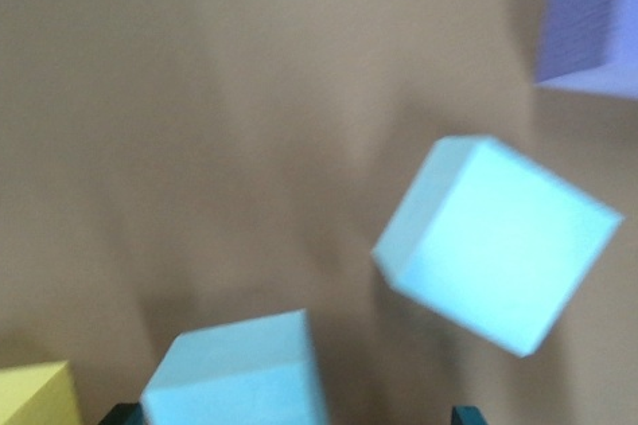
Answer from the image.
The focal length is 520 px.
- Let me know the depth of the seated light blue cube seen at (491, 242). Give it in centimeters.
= 18.7
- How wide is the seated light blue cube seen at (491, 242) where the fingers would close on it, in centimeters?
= 7.9
